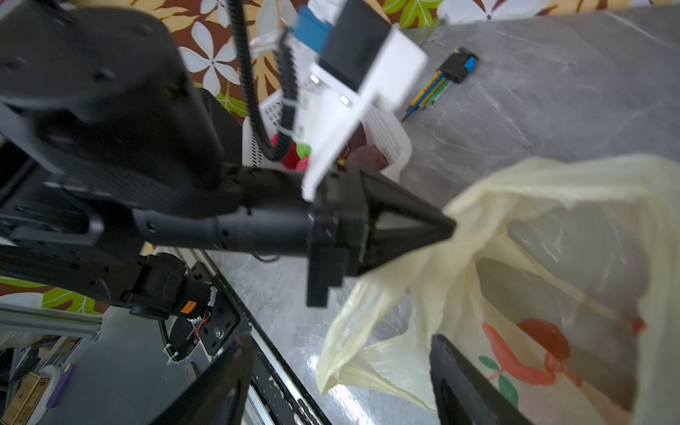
Question: If the camera pans left, will the pale yellow plastic bag @ <560, 253> drift toward the middle of the frame?
[A] yes
[B] no
Answer: B

Question: To fix the centring error on the pale yellow plastic bag @ <560, 253>, should the camera be rotated left or right?
[A] right
[B] left
Answer: A

